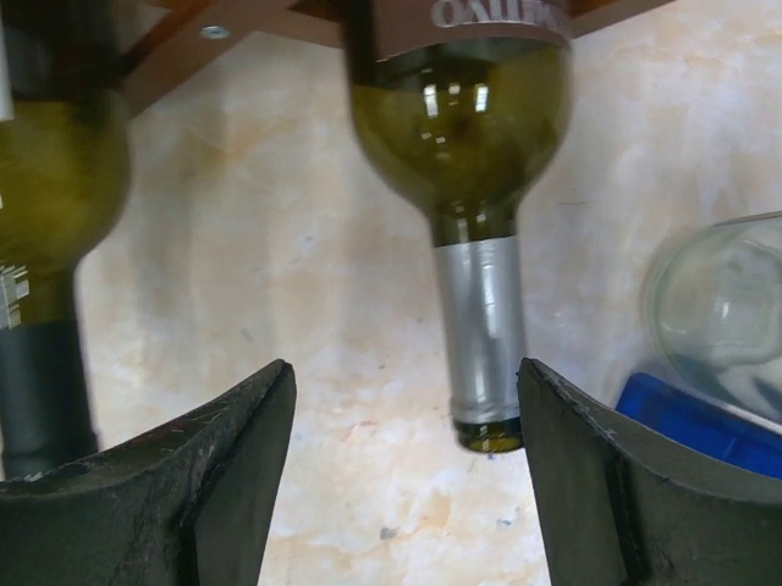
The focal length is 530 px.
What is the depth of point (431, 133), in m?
0.154
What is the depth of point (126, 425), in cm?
25.8
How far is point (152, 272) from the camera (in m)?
0.255
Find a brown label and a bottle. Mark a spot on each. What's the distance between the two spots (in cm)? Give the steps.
Brown label: pixel (418, 23), depth ~ 14.1 cm
Bottle: pixel (15, 155), depth ~ 15.2 cm
Gap across the image ~ 12.2 cm
Depth gap = 15.2 - 14.1 = 1.1 cm
Straight-line distance = sqrt(gap across the image**2 + depth gap**2) = sqrt(12.2**2 + 1.1**2) = 12.2 cm
